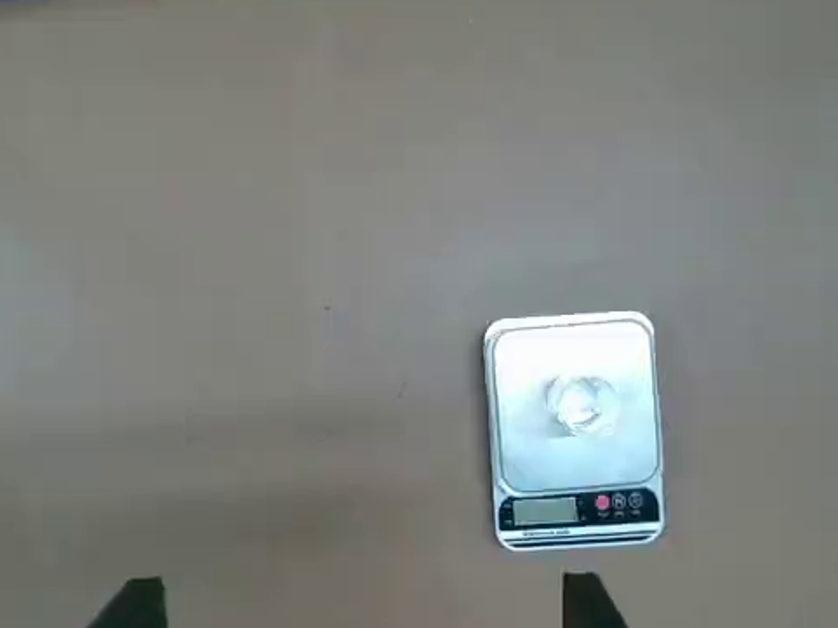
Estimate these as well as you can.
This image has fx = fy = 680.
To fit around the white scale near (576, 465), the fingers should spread 14 cm.
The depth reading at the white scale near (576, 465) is 58 cm.
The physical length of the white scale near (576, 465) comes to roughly 20 cm.
